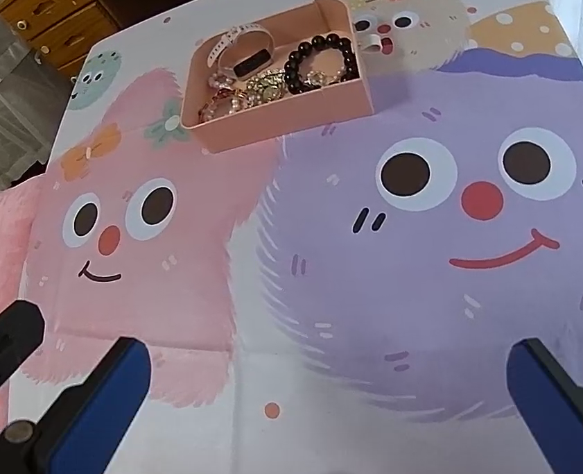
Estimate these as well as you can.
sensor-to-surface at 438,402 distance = 268mm
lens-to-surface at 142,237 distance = 418mm
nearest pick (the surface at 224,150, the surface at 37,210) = the surface at 224,150
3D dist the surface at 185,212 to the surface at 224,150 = 74mm
